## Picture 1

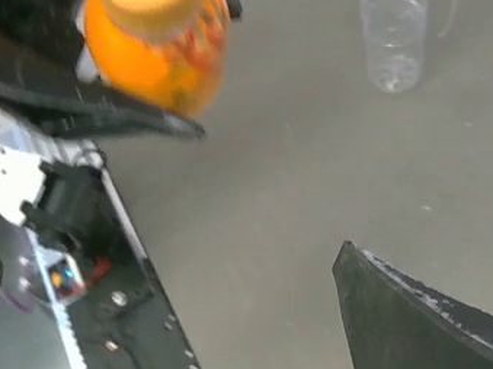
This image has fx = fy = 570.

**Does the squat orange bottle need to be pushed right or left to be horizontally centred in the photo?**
right

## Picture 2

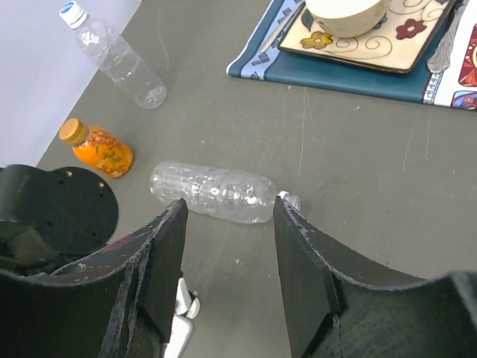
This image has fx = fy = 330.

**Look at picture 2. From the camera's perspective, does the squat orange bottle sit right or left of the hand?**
left

